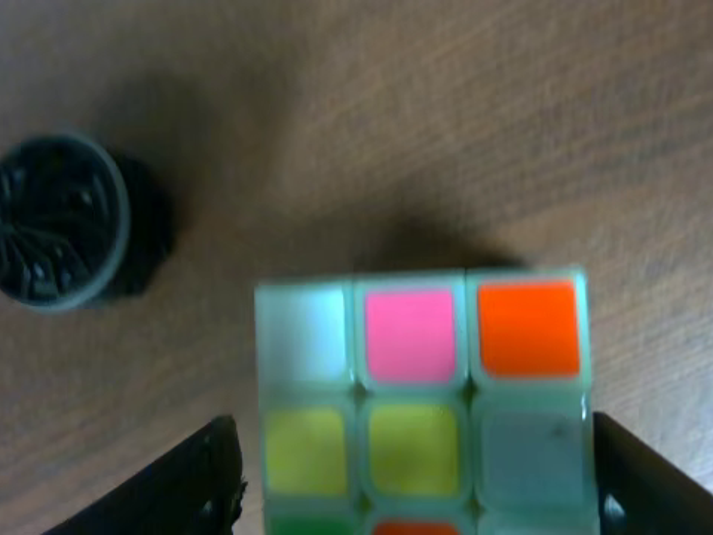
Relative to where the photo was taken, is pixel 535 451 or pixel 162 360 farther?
pixel 162 360

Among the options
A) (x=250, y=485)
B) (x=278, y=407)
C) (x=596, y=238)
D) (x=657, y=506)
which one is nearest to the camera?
(x=657, y=506)

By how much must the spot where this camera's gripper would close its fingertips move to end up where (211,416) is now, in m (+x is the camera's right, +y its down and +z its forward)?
(-0.052, 0.012, 0.058)

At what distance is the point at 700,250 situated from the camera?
0.374 ft

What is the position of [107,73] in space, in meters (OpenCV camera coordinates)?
(-0.084, -0.066, 0.171)

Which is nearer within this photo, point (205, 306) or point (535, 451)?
point (535, 451)

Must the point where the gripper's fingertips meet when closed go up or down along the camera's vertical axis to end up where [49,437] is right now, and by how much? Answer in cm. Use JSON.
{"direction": "down", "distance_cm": 2.3}

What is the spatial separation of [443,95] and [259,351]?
0.09 meters

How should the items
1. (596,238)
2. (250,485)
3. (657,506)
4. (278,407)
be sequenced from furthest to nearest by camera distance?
1. (250,485)
2. (596,238)
3. (278,407)
4. (657,506)

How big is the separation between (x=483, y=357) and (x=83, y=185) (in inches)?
4.84

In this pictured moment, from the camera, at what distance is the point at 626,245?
0.12 m

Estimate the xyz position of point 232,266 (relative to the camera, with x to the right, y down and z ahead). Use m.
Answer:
(-0.038, 0.000, 0.153)

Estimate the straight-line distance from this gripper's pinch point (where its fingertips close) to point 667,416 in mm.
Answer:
73

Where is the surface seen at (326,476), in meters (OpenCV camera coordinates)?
(-0.005, 0.035, 0.081)

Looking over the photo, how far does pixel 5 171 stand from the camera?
0.483ft

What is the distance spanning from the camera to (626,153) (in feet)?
0.39

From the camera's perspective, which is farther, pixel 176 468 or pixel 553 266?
pixel 553 266

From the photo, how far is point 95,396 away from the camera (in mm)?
166

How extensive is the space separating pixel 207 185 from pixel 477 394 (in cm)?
11.5

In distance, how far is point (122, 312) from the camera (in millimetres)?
165

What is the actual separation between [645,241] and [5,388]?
0.21 m

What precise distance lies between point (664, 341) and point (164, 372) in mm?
146

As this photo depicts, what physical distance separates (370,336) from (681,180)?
0.09 meters

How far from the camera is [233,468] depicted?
0.310 ft

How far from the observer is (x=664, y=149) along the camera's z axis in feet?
0.39

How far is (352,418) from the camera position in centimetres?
8.1

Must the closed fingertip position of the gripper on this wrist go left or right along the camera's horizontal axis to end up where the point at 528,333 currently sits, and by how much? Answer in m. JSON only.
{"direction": "right", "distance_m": 0.019}
